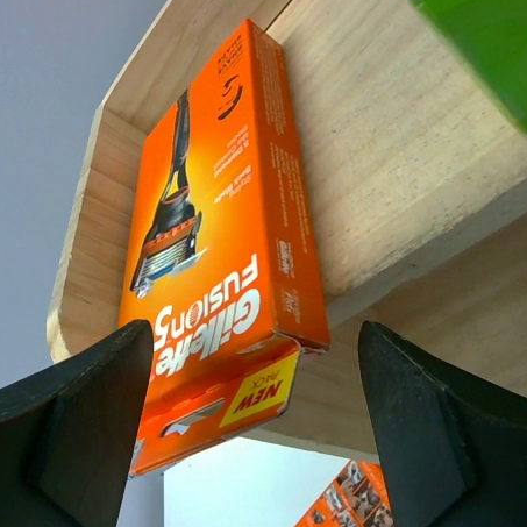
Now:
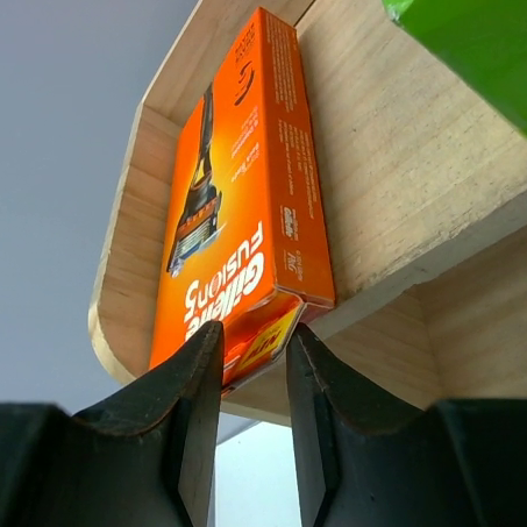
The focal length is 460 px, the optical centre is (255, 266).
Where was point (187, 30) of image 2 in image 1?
[154, 32]
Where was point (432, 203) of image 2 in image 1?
[423, 198]
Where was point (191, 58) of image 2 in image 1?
[156, 61]
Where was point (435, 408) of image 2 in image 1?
on the gripper
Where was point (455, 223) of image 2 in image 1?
[449, 217]
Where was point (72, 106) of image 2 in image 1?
[25, 106]
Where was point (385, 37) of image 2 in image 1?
[363, 41]
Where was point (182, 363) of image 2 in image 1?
on the gripper
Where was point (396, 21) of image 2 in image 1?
out of view
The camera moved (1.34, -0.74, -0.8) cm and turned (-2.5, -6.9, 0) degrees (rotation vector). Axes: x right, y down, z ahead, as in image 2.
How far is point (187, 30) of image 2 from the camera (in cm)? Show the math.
In image 1: (154, 32)
Lens distortion: small
With the camera's turn undone = (154, 32) rotated by (2.5, 6.9, 0) degrees = (209, 11)
Shift in x = 209 − 187 = 22 px
Pixels from centre = 209 − 255 = -46 px
Depth = (focal length × move right − pixels from centre × move ahead) / shift = (460 × 1.34 − (-46) × (-0.8)) / 22 = (616.4 − 36.8) / 22 = 579.6 / 22 = 26.3 cm
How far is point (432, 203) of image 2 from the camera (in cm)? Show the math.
In image 1: (423, 198)
Lens distortion: small
With the camera's turn undone = (423, 198) rotated by (2.5, 6.9, 0) degrees = (491, 173)
Shift in x = 491 − 432 = 59 px
Pixels from centre = 491 − 255 = 236 px
Depth = (focal length × move right − pixels from centre × move ahead) / shift = (460 × 1.34 − 236 × (-0.8)) / 59 = (616.4 − (-188.8)) / 59 = 805.2 / 59 = 13.6 cm
